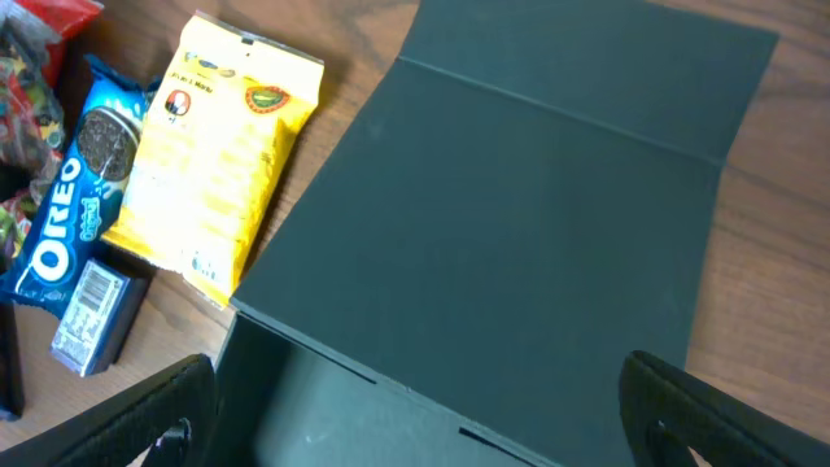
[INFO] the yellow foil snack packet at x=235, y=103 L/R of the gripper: Left.
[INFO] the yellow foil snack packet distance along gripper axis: 20.5 cm.
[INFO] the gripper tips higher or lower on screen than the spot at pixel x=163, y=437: Higher.
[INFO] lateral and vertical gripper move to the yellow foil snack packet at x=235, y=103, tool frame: Left by 11.4 cm; up by 3.5 cm.
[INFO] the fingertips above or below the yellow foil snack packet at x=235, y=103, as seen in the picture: Below.
